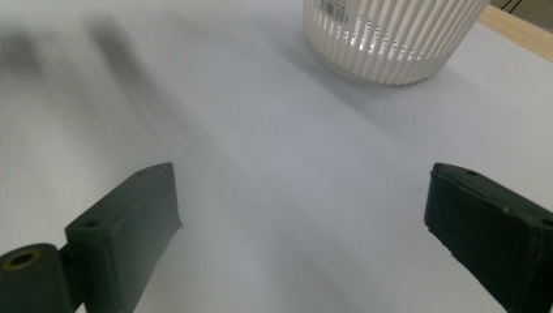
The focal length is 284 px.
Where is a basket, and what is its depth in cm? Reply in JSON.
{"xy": [392, 35], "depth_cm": 20.7}
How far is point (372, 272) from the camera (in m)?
0.16
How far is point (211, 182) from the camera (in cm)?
19.5
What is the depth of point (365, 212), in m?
0.18
